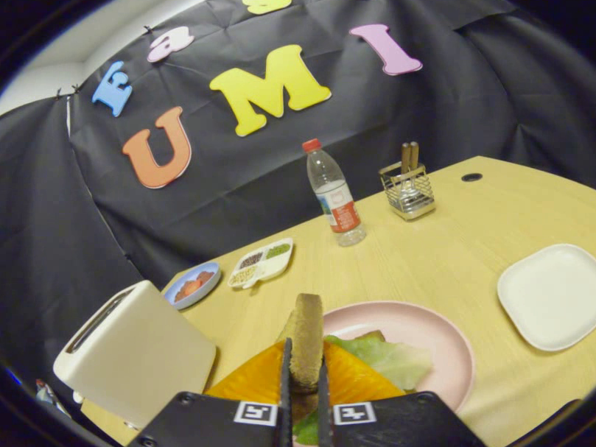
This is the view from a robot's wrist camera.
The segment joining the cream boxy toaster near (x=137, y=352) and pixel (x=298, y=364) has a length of 20.0 cm.
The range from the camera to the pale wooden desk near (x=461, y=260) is 26.3 cm.
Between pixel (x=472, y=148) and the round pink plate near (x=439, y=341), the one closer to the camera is the round pink plate near (x=439, y=341).
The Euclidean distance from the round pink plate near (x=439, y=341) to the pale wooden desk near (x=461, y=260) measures 15.9 cm.
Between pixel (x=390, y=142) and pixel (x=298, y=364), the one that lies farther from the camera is pixel (x=390, y=142).
